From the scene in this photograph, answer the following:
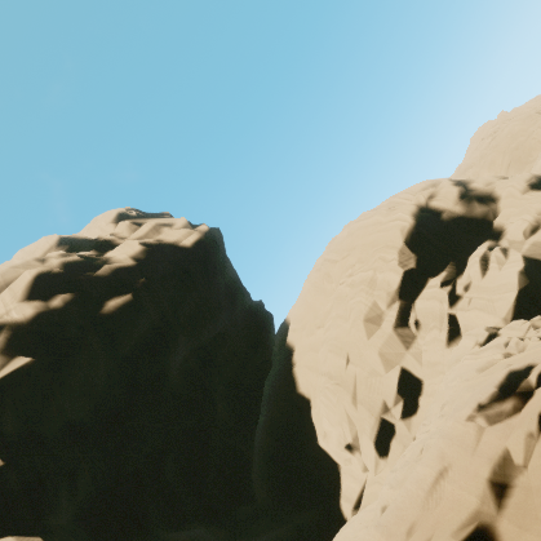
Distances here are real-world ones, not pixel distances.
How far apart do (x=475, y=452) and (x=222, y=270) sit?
29348 millimetres

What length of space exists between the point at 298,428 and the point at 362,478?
14.3ft

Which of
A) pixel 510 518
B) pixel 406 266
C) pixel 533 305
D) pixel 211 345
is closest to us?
pixel 510 518

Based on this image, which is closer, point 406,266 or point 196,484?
point 406,266

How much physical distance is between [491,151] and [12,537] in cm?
4664

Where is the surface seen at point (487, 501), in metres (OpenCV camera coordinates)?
(4.80, 5.03, 9.61)

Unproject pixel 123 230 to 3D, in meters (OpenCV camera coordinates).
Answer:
(-13.94, -3.98, 39.59)

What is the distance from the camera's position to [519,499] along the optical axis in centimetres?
957

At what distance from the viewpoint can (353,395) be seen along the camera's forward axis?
18153 millimetres

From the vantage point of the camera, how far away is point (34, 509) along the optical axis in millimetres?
17538

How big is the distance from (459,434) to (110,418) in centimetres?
1863

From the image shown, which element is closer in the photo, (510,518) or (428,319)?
(510,518)

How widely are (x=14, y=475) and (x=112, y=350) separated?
8238mm

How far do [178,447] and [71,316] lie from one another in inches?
402

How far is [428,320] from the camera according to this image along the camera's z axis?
17.9 m

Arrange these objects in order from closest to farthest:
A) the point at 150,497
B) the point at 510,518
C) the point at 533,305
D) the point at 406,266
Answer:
the point at 510,518
the point at 533,305
the point at 406,266
the point at 150,497

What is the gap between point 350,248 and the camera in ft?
76.2

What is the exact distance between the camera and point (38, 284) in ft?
91.9

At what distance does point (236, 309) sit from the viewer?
119 feet

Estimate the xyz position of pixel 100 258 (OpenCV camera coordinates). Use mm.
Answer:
(-13199, -1071, 32702)

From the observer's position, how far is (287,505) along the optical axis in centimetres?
2004

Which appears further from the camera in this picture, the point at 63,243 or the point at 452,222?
the point at 63,243

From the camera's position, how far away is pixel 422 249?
20171mm
